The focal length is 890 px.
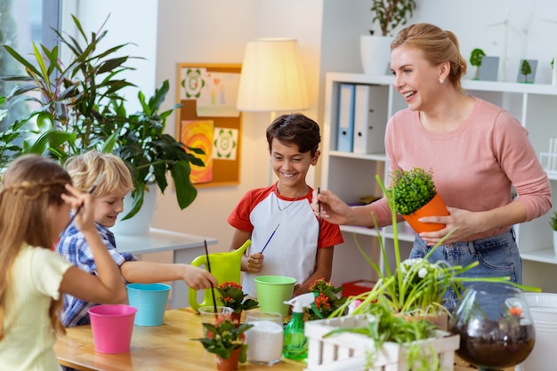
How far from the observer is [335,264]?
455 centimetres

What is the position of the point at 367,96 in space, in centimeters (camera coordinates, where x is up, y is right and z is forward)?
(43, 43, 429)

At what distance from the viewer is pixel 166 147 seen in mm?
3684

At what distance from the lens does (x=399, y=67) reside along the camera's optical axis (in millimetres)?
2479

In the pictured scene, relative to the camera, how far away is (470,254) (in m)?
2.47

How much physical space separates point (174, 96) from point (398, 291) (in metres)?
2.62

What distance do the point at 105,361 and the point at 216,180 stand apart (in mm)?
2663

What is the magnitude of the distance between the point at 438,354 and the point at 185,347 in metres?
0.63

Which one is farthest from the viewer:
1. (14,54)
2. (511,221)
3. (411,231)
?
(411,231)

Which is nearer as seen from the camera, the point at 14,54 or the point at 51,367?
the point at 51,367

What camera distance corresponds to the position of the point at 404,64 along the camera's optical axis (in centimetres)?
247

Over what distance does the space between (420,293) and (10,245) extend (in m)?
0.87

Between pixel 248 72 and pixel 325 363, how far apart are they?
2.73 meters

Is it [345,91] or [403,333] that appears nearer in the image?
[403,333]

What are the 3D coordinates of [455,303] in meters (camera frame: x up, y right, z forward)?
(-0.31, 0.46, 2.35)

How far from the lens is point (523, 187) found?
2432mm

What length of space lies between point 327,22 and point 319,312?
254 cm

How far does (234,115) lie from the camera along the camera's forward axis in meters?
4.64

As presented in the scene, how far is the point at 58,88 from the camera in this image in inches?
141

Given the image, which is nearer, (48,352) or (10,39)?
(48,352)

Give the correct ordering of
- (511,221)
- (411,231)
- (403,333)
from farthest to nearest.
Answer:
(411,231) > (511,221) > (403,333)

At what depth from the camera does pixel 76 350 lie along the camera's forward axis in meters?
2.05

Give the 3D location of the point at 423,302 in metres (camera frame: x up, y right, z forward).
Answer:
(-0.25, 0.31, 1.93)
